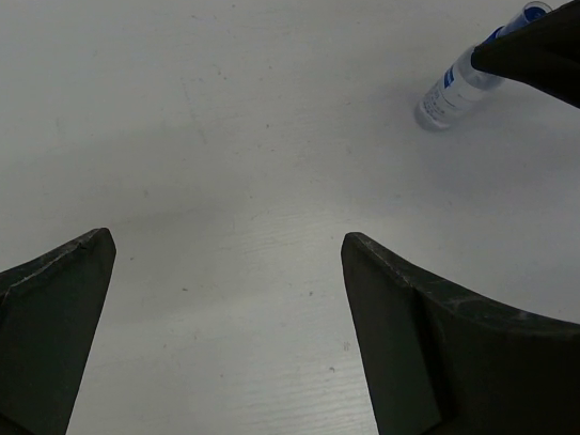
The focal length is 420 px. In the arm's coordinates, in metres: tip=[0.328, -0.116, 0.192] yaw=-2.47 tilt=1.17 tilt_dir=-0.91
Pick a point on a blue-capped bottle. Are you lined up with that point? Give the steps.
Blue-capped bottle: at (464, 87)
Going straight down, the gripper lands at: (230, 280)
Gap right in the picture ≈ 0.156 m
Gap up in the picture ≈ 0.121 m
Picture right, in the arm's axes = (cos(yaw), sin(yaw)) = (cos(-2.47), sin(-2.47)) = (-0.783, -0.622)
Picture up, in the arm's axes = (-sin(yaw), cos(yaw)) = (0.622, -0.783)
Move = gap right * picture right + gap up * picture up = 0.156 * (-0.783, -0.622) + 0.121 * (0.622, -0.783) = (-0.047, -0.192) m
New position = tip + move = (0.328, -0.116) + (-0.047, -0.192) = (0.281, -0.308) m
Length of the move = sqrt((-0.047)^2 + (-0.192)^2) = 0.198 m
Lined up (within 0.02 m)? 0.198 >= 0.02, so no
